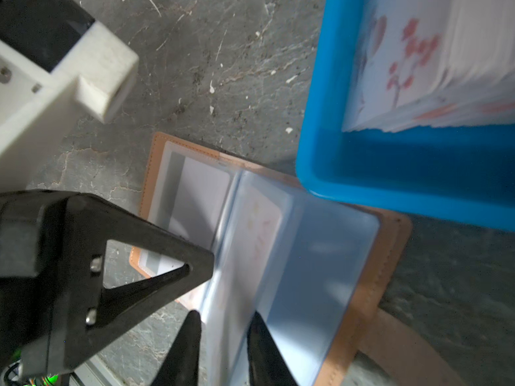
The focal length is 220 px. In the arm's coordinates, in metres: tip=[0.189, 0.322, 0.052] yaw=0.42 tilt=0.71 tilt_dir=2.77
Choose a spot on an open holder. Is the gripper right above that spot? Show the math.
Open holder: pixel (366, 288)
Going straight down, the gripper lands at: (261, 291)
Gap right in the image: about 0.051 m
Gap up in the image: about 0.011 m
Image right, in the arm's axes = (cos(yaw), sin(yaw)) = (cos(0.42), sin(0.42)) = (0.913, 0.408)
Image up, in the arm's axes = (-sin(yaw), cos(yaw)) = (-0.408, 0.913)
Move = gap right * image right + gap up * image up = 0.051 * (0.913, 0.408) + 0.011 * (-0.408, 0.913) = (0.042, 0.031) m
New position = tip + move = (0.189, 0.322) + (0.042, 0.031) = (0.231, 0.353) m
Length of the move = sqrt(0.042^2 + 0.031^2) = 0.052 m
Lined up (within 0.02 m)? 0.052 >= 0.02, so no
